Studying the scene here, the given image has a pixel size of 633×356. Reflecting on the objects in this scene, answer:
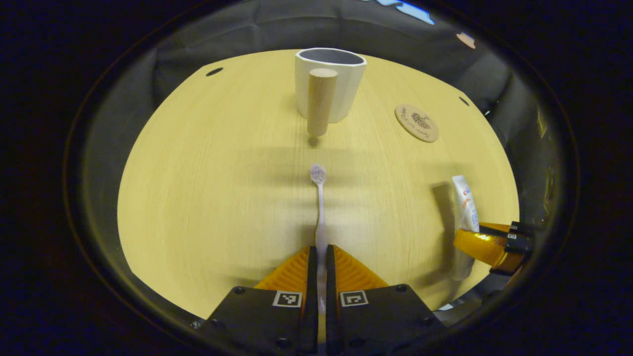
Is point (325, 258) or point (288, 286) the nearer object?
point (288, 286)

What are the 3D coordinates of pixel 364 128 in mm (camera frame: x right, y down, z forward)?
(64, -79, 197)

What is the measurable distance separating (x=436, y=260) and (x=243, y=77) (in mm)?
506

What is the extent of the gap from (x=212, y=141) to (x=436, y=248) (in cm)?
33.8

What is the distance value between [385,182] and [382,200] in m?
0.025

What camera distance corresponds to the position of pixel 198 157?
0.536ft

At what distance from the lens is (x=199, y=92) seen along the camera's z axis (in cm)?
22.7

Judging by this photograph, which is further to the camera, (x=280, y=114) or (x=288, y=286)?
(x=280, y=114)

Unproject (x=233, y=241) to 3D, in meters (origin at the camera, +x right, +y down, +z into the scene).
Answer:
(-0.084, 0.070, 0.130)

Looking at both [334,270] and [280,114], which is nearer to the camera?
[334,270]

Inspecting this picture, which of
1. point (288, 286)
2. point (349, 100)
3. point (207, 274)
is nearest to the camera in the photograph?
point (288, 286)

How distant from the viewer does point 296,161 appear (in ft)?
0.554

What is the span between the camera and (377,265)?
0.430 feet

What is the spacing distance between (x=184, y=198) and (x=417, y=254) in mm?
289

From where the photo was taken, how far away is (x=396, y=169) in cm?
17.6

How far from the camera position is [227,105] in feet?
0.672

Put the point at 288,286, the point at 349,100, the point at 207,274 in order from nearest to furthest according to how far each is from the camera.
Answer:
the point at 288,286 → the point at 207,274 → the point at 349,100

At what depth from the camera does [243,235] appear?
134 millimetres

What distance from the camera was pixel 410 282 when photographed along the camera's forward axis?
12.2 centimetres

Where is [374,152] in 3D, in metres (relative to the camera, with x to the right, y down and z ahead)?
(0.072, -0.039, 0.183)

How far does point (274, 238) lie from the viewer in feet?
0.446

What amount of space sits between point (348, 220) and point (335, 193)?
3.4 cm

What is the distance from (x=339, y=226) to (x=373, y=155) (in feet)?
0.340
